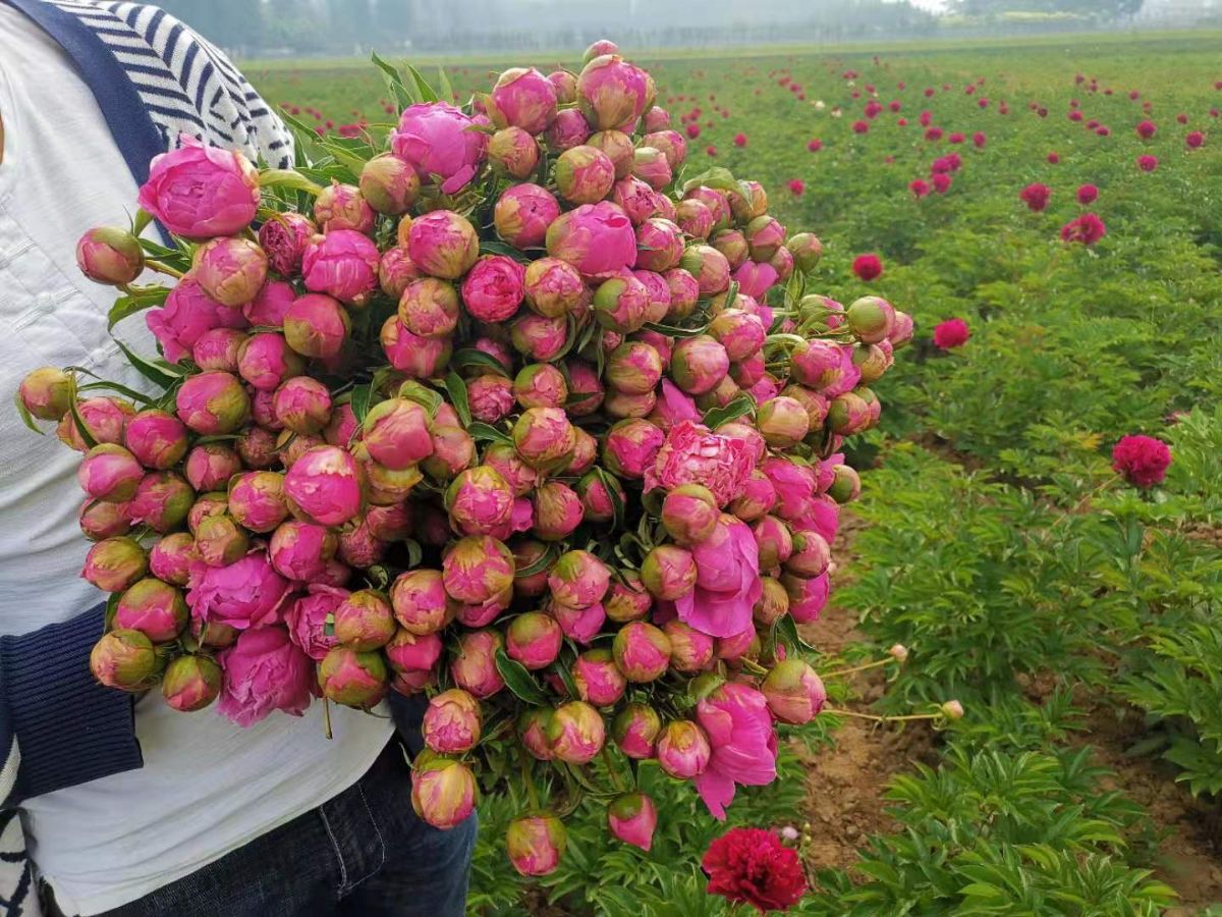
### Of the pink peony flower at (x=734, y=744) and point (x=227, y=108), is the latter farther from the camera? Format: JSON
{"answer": true}

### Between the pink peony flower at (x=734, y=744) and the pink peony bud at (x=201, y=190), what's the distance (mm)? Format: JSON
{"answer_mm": 427}

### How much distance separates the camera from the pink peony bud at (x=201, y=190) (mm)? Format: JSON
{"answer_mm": 617}

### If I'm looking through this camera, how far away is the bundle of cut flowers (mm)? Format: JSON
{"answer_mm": 656}

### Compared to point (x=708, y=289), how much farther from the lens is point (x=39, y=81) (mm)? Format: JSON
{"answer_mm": 119}

